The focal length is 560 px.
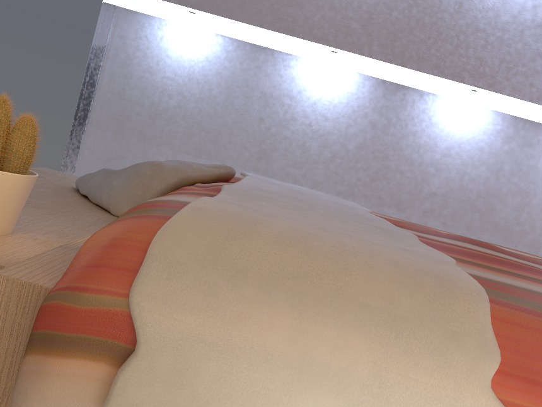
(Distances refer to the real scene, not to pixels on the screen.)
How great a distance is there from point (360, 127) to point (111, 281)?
320 cm

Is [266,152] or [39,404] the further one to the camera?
[266,152]

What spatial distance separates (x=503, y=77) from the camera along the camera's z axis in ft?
11.4

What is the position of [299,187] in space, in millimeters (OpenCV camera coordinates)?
(115, -64, 2246)

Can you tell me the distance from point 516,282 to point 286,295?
574mm

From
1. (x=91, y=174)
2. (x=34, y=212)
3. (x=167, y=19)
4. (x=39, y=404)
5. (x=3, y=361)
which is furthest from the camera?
(x=167, y=19)

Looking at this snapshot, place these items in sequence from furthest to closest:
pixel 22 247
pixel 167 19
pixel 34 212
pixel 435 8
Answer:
1. pixel 167 19
2. pixel 435 8
3. pixel 34 212
4. pixel 22 247

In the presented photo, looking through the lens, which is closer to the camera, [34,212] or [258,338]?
[258,338]

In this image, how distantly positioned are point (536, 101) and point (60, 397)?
3.52m

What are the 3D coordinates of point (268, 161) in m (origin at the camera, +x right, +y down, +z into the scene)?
(-0.01, -0.29, 3.76)

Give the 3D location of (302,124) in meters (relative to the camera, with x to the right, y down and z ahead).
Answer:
(0.21, -0.53, 3.74)

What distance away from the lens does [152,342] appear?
0.67 m

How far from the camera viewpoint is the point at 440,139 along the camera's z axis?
374 cm

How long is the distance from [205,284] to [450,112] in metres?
3.36

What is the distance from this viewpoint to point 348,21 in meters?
3.47

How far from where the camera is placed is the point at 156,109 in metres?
3.74

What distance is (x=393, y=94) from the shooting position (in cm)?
372

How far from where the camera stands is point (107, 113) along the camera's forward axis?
12.3 feet

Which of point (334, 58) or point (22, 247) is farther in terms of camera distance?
point (334, 58)

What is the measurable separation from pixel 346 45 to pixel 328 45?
11cm

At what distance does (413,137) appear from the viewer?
3.74 m

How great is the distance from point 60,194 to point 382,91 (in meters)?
2.47

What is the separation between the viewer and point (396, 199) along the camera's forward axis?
3.77 metres
